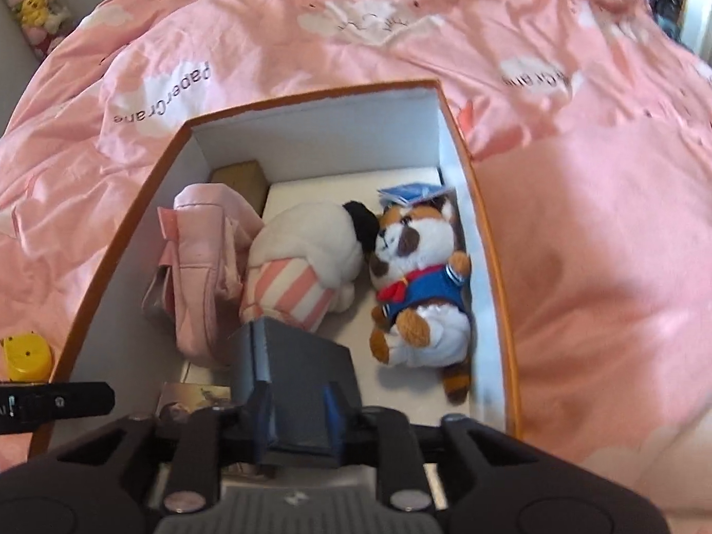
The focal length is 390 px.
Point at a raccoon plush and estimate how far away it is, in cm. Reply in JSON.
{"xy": [420, 274], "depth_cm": 23.1}
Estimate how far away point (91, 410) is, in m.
0.177
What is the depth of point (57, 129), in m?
0.472
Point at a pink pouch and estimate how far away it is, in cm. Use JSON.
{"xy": [211, 227], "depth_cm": 23.7}
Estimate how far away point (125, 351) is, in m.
0.231
